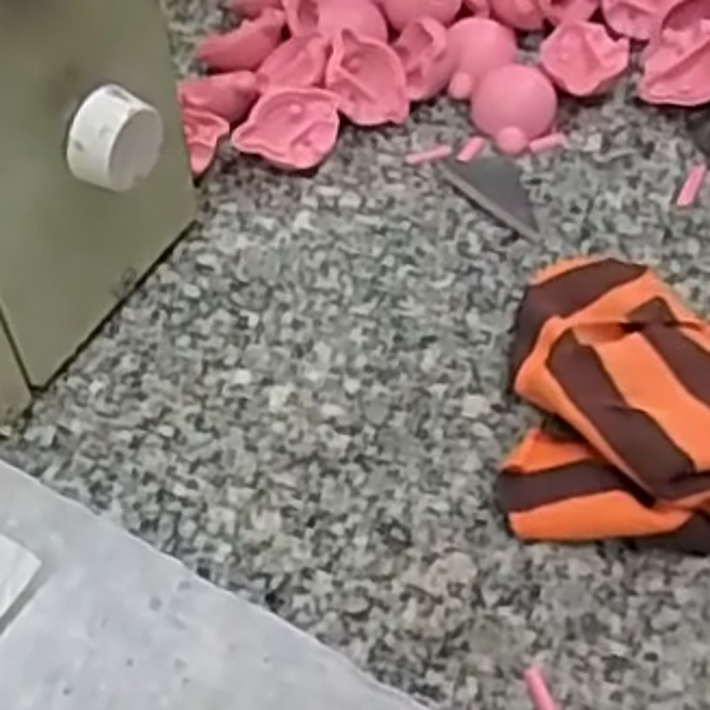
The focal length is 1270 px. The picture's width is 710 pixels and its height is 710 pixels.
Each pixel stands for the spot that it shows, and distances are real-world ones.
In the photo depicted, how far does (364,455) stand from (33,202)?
11.6 cm

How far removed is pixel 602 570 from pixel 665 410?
0.153 feet

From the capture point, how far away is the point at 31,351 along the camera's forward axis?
1.201ft

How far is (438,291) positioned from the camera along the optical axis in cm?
40.2

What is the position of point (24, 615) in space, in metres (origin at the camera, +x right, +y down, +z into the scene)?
(-0.088, 0.070, 0.334)

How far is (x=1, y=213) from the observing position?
1.084 ft

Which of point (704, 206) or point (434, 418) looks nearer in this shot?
point (434, 418)

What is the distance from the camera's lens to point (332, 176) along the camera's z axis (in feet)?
1.421

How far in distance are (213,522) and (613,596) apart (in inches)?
4.33

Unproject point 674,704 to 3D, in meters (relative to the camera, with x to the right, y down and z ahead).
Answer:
(0.079, 0.087, 0.318)

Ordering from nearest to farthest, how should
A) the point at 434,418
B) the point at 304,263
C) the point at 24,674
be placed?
the point at 24,674 < the point at 434,418 < the point at 304,263

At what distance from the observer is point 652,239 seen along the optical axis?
411 millimetres

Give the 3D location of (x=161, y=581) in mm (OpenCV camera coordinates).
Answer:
(-52, 61, 339)

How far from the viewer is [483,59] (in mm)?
455

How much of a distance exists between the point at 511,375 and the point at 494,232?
0.193ft

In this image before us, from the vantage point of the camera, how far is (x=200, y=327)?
1.298 ft

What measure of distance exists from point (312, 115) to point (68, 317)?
0.374 feet

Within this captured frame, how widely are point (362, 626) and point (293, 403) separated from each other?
7.5 cm

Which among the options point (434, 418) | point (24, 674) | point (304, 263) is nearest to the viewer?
point (24, 674)

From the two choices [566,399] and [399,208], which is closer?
[566,399]

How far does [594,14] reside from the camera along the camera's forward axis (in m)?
0.478

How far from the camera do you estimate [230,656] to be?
1.072 ft

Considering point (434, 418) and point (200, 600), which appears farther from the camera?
point (434, 418)
